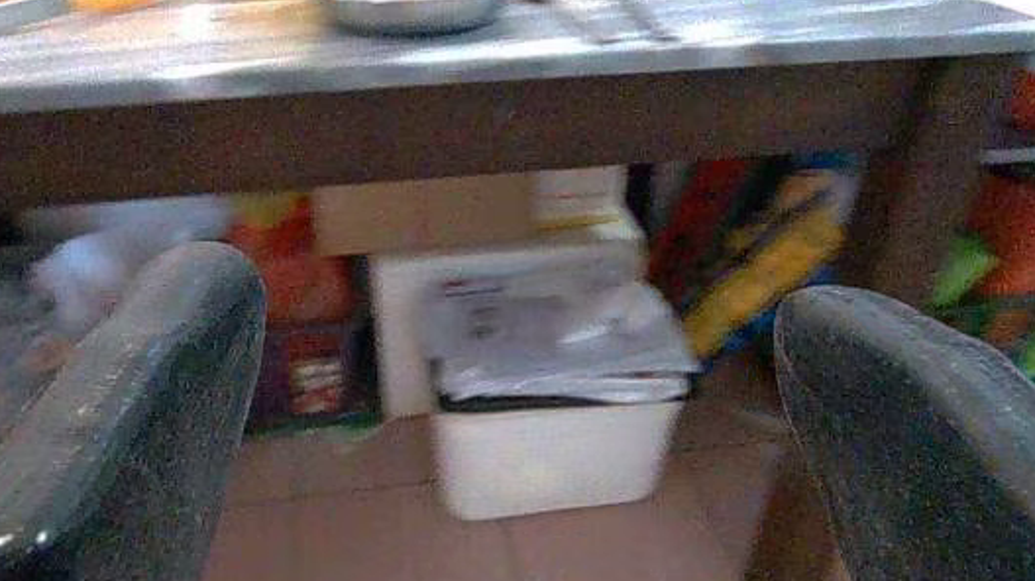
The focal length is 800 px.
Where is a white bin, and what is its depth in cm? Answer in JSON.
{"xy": [552, 413], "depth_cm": 96.6}
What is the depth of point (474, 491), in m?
1.05
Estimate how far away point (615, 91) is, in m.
0.53
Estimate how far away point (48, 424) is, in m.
0.06
